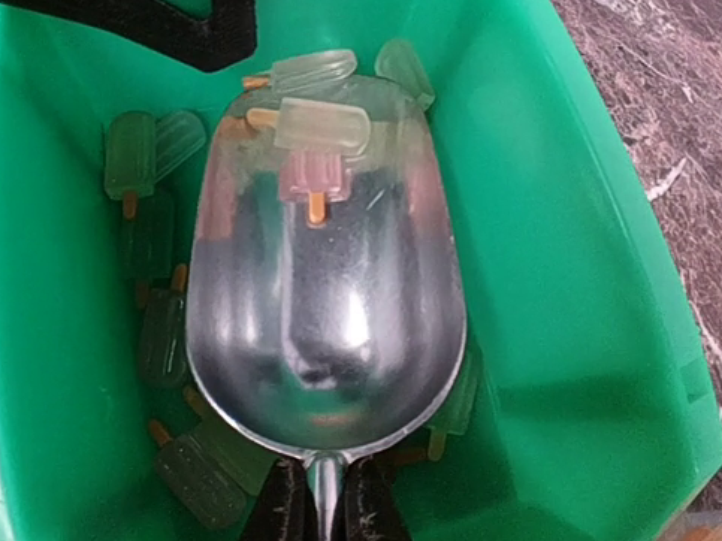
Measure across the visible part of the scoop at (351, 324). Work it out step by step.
Physical span ≈ 5.6 cm
Edges: (187, 348), (463, 309)
Apparent span = √((463 − 187)² + (348 − 309)²) = 279 px
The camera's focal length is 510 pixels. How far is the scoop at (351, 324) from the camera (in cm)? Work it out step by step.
Distance from the camera = focal length × physical span / apparent span = 510 × 5.6 / 279 = 10.2 cm
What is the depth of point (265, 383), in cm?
9.3
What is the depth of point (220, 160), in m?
0.117
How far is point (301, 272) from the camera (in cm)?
10.2
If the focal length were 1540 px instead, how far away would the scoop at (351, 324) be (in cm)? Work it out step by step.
Distance from the camera = focal length × physical span / apparent span = 1540 × 5.6 / 279 = 30.9 cm
